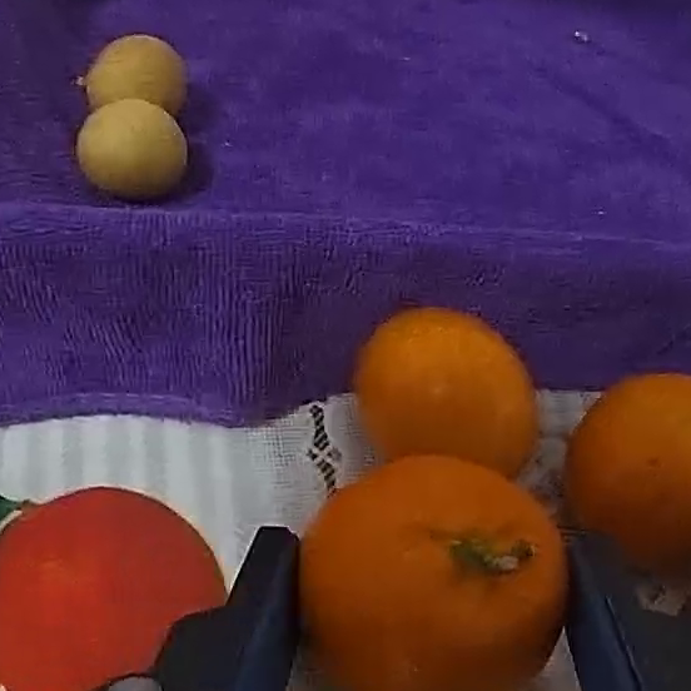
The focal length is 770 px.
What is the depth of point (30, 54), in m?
0.168
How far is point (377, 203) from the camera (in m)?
0.191
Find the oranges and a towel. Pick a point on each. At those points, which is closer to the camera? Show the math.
Oranges: pixel (431, 587), depth ≈ 9.8 cm
Towel: pixel (393, 109), depth ≈ 22.1 cm
Compare the depths: 9.8 < 22.1
Answer: oranges
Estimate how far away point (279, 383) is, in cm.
14.2
